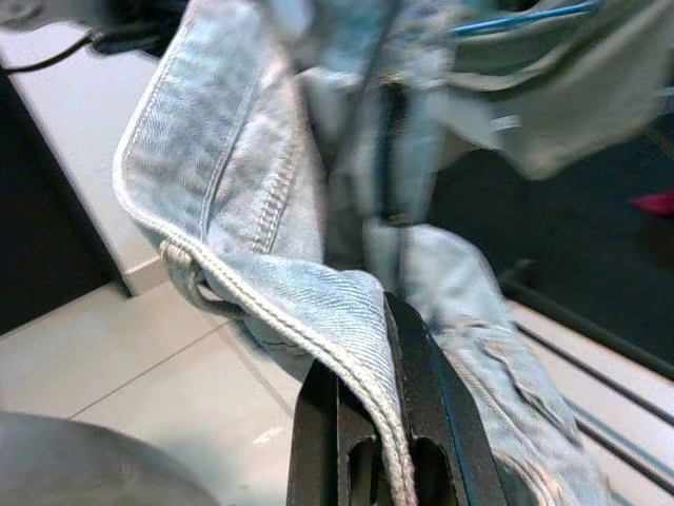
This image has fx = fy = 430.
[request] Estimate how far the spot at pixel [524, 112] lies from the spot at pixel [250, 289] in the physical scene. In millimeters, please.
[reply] Straight line: 535 millimeters.
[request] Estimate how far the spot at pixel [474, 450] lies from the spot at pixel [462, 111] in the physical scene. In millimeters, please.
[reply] Straight line: 533 millimeters.
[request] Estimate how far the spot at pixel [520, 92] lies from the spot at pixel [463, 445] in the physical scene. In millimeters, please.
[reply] Straight line: 539 millimeters.
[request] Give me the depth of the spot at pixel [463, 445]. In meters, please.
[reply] Around 0.063 meters.
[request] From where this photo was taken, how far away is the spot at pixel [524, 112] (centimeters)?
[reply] The spot at pixel [524, 112] sits about 51.8 centimeters away.
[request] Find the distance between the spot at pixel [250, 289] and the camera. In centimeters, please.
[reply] Roughly 7.6 centimeters from the viewpoint.
